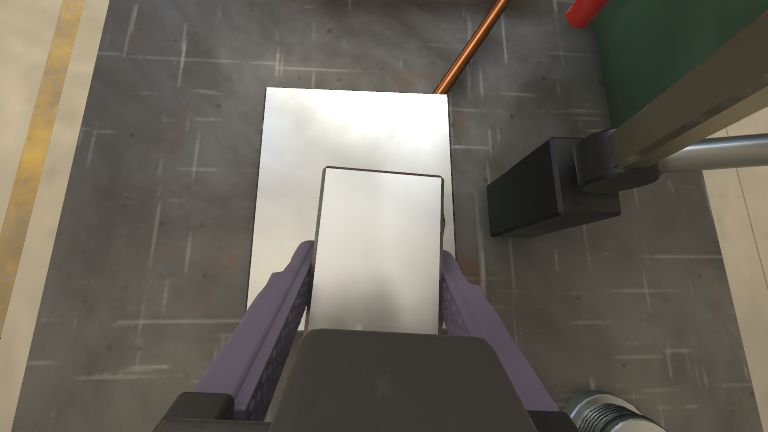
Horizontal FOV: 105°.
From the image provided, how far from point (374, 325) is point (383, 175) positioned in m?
0.07

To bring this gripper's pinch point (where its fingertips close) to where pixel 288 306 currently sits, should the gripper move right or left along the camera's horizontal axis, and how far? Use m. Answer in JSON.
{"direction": "left", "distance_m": 0.029}

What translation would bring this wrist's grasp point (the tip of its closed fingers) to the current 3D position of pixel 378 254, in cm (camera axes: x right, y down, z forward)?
(0.2, -0.6, -3.1)

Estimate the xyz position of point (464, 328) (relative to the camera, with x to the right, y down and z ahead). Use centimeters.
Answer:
(2.8, 4.0, 10.5)

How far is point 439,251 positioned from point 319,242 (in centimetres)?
5.5

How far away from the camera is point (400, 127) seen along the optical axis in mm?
254

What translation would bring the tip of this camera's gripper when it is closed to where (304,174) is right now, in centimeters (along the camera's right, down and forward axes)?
(-5.9, -5.7, 7.3)

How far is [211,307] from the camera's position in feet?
0.79

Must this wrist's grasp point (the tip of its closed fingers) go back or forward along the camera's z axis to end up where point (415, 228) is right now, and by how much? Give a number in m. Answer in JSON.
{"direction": "back", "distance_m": 0.028}

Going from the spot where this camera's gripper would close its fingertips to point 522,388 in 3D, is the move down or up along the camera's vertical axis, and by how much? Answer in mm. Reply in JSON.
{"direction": "down", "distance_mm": 22}

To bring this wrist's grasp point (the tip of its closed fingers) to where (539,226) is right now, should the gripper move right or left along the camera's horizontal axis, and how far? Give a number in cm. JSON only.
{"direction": "right", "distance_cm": 11.6}

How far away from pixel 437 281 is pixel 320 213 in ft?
0.20

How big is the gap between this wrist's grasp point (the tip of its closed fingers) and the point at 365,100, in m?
0.15

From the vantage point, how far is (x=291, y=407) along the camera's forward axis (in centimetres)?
3.4

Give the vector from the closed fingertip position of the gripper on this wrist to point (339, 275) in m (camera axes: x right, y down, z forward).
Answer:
(-0.015, 0.002, -0.035)

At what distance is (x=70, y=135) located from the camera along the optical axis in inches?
42.00

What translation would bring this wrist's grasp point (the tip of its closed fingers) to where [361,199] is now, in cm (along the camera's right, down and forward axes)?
(-0.6, -3.2, -2.6)

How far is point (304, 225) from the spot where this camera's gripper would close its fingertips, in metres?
0.09

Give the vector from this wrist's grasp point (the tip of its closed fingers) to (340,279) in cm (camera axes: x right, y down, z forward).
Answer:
(-1.5, 0.4, -3.5)

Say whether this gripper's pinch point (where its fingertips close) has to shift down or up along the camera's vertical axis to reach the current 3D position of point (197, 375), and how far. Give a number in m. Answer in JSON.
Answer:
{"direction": "down", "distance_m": 0.100}
